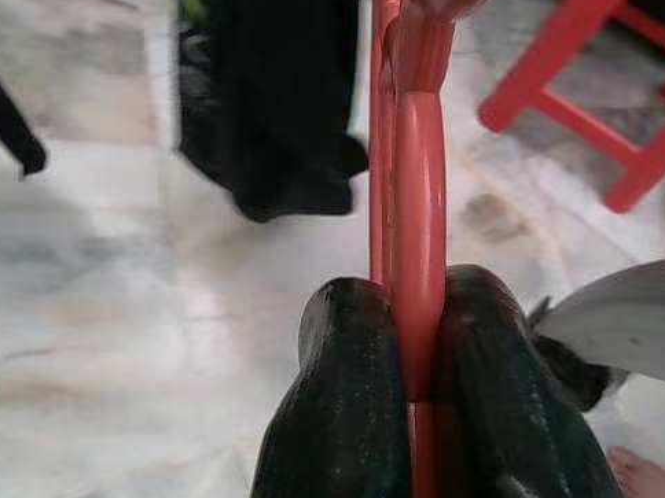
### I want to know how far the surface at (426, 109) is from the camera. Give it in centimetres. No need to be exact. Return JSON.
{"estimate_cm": 9}

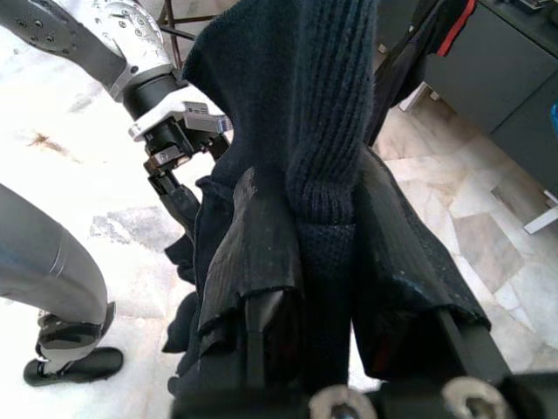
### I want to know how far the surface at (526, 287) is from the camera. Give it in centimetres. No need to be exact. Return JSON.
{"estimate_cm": 118}

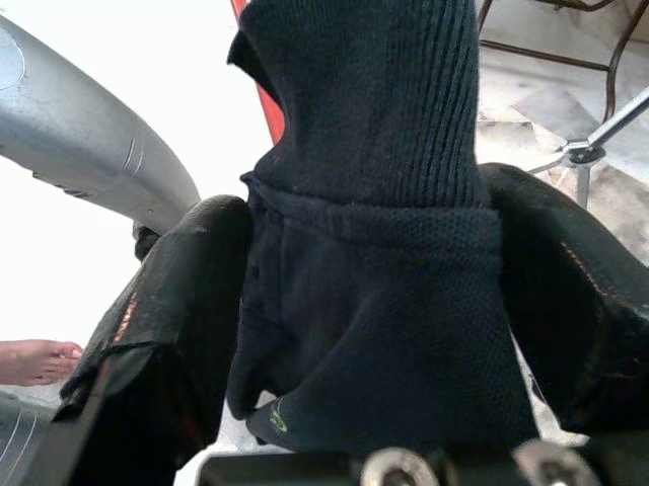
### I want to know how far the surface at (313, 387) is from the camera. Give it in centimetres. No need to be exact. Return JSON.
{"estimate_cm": 10}

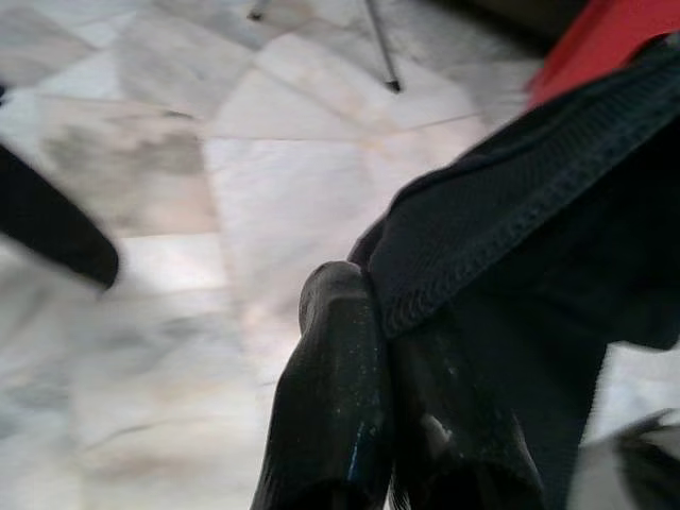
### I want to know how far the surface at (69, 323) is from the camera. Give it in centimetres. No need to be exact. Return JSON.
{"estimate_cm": 76}

